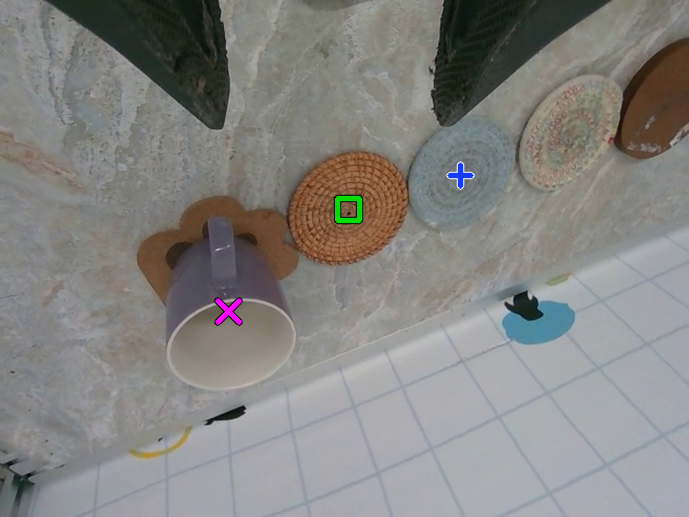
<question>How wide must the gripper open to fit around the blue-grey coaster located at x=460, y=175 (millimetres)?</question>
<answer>101 millimeters</answer>
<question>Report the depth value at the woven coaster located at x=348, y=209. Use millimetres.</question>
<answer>357 millimeters</answer>
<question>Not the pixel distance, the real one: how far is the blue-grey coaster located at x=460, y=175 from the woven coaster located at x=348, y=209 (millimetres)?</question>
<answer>106 millimeters</answer>
